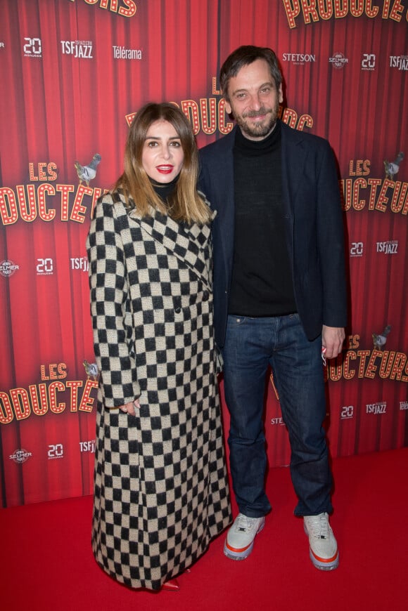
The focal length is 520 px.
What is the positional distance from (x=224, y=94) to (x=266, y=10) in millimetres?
666

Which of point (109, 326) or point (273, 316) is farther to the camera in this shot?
point (273, 316)

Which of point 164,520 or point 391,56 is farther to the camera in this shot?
point 391,56

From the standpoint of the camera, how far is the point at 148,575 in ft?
6.23

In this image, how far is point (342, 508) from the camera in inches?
98.0

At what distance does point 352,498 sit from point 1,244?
2.07 m

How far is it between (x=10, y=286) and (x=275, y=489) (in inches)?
65.2

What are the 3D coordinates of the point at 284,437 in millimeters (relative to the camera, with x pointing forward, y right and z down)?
(2871, 445, 733)

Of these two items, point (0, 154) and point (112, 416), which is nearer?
point (112, 416)

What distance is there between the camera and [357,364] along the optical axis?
115 inches

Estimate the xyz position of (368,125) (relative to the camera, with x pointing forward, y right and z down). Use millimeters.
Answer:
(2672, 845, -929)

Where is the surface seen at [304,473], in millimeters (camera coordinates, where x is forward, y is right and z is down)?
(2199, 425, 714)

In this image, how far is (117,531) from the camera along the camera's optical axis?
191 centimetres

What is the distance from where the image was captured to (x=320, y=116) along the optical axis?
259 cm

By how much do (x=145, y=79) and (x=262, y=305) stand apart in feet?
3.81

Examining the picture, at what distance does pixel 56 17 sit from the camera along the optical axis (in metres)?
2.19

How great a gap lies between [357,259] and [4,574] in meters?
2.21

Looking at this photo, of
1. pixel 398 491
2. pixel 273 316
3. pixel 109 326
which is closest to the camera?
pixel 109 326

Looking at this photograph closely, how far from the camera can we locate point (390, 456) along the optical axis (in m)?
2.98

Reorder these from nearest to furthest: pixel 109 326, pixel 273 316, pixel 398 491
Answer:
pixel 109 326
pixel 273 316
pixel 398 491

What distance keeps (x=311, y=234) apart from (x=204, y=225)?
422 millimetres

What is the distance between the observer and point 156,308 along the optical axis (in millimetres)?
1798

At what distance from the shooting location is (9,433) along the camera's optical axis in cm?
249
